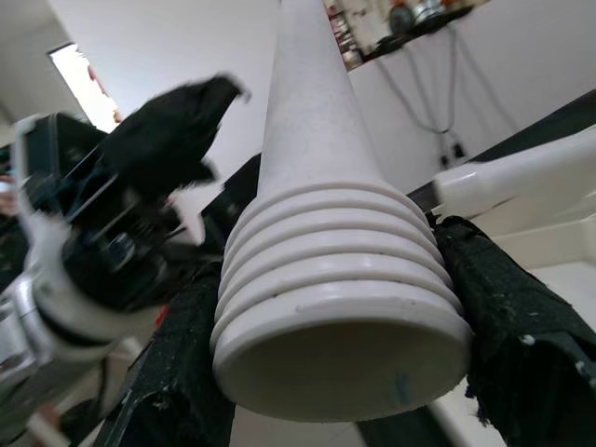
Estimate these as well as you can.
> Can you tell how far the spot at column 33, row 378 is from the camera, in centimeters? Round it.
It's roughly 18 cm from the lens.
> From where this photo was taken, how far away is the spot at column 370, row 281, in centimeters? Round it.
6 cm, roughly.
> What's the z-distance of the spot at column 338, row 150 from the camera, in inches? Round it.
It's roughly 3 in from the lens.
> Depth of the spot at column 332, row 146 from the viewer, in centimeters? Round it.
9 cm from the camera.
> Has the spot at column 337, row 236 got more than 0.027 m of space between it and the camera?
Yep
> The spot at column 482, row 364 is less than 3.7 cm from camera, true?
Nope
